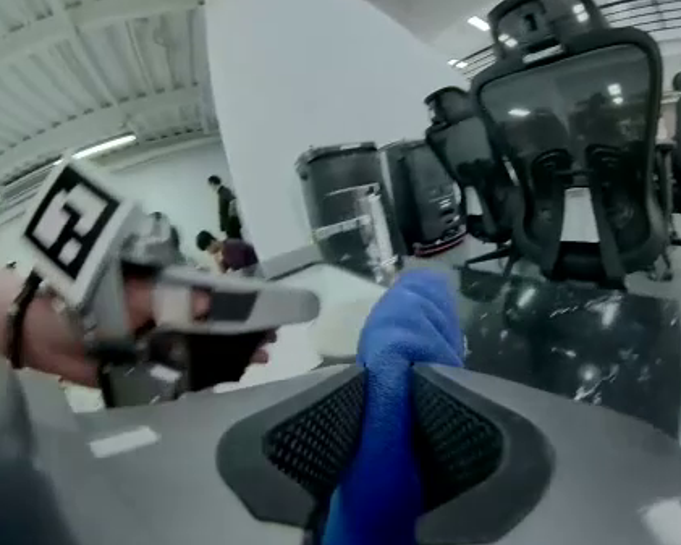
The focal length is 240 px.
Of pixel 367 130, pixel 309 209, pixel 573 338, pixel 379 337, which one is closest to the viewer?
pixel 379 337

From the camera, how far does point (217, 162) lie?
3722 mm

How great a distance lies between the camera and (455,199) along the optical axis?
76.78 inches

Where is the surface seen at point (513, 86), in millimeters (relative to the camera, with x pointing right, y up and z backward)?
(415, 470, -410)

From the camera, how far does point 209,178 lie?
11.223 feet

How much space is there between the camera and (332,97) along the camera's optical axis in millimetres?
1627

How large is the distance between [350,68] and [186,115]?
2643 mm

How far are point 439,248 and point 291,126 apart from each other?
57.51 inches

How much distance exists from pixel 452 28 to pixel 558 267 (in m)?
6.408

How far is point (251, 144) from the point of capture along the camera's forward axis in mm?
1244

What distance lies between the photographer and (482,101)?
1.680 ft

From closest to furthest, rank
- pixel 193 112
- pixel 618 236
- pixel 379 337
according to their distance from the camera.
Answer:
pixel 379 337 → pixel 618 236 → pixel 193 112

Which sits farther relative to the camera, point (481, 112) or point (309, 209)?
point (309, 209)

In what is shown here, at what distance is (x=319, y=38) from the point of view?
153.5 cm

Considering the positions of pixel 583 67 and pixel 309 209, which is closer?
pixel 583 67

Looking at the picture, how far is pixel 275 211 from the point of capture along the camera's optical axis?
1.323 meters

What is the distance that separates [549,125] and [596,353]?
626mm

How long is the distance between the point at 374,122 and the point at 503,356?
2160 mm

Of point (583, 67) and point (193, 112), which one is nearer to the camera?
point (583, 67)

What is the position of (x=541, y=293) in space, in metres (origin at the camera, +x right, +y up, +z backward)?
(0.239, -0.031, -0.235)

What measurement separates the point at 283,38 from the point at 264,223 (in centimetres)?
141.1

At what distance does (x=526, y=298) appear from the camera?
0.238 m

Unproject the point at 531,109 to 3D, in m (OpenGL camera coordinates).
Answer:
(0.473, 0.421, -0.422)
